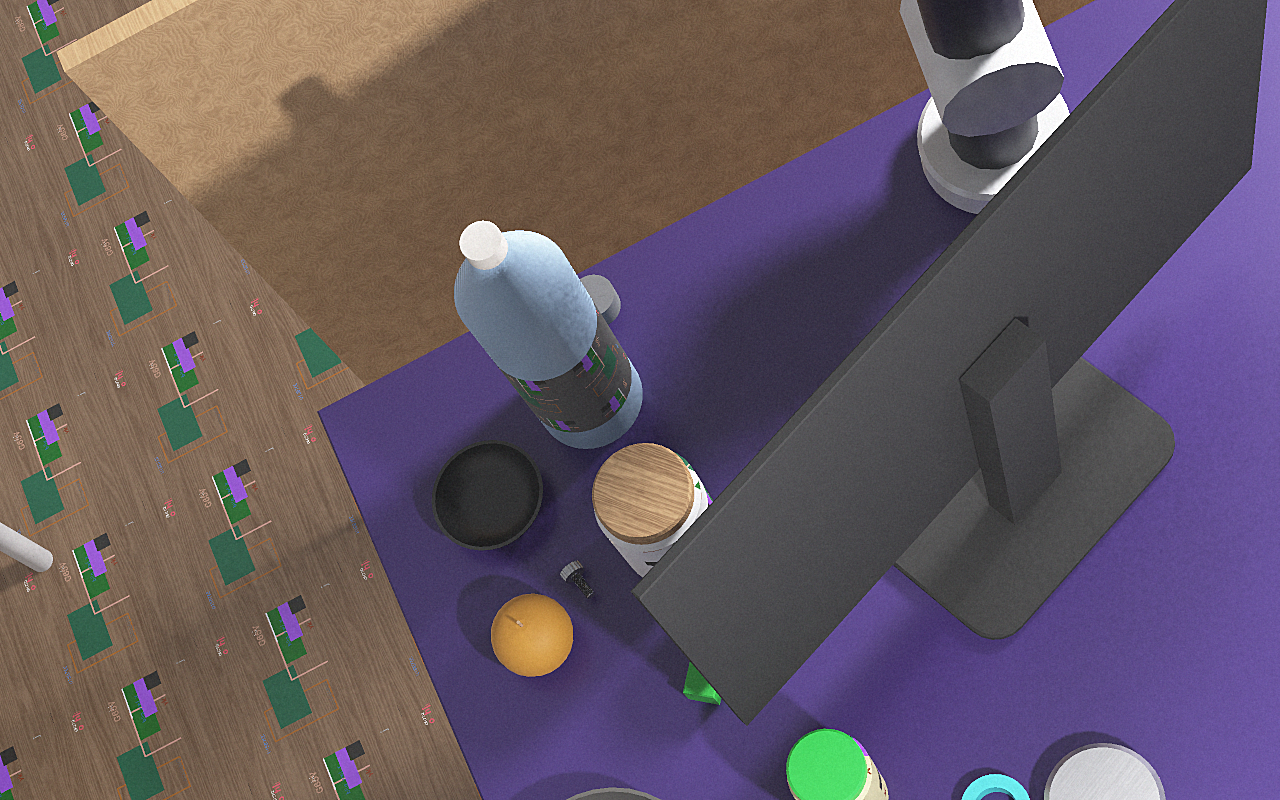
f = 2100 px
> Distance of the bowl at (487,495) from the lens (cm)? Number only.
172
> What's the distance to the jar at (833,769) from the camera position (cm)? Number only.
145
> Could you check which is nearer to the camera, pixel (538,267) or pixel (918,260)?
pixel (538,267)
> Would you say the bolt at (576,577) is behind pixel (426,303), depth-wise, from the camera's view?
No
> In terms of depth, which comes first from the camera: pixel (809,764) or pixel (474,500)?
pixel (809,764)
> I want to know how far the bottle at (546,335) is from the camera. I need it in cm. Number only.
151
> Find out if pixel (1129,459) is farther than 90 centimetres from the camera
Yes
